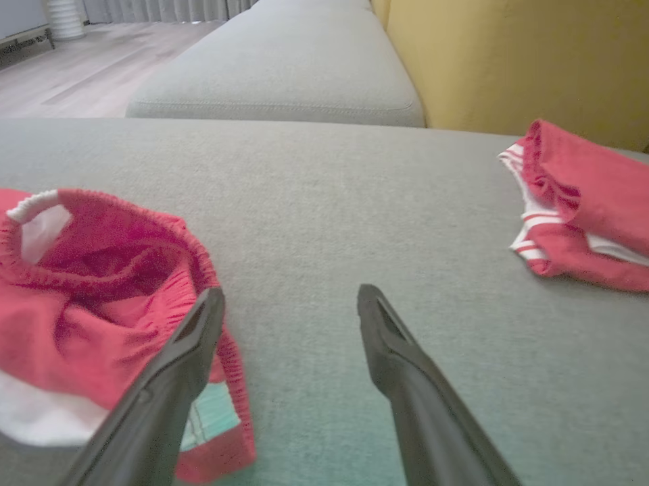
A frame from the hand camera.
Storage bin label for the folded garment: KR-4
What's the distance from my viewpoint to the spot at x=606, y=439?
15.3 cm
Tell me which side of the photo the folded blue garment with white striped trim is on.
The folded garment with white striped trim is red, not blue, and it is on the right side.
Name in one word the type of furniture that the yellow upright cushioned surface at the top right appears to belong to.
Sofa
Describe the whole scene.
A two-fingered gripper is held above a grey fabric surface with red and white clothing on it. One garment lies loosely bunched on the left, and a neatly folded one sits on the right. Behind them are a light grey cushion, a yellow upholstered surface and a pale wood-look floor.
Please compute the straight-line distance between the elastic waistband near x=122, y=206 and the spot at x=343, y=367.
13.3 cm
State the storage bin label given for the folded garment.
The storage bin label for the folded garment is KR-4.
